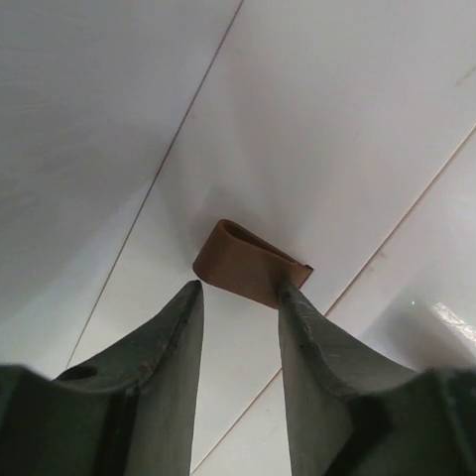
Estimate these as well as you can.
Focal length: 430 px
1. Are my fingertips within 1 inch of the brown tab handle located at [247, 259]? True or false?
True.
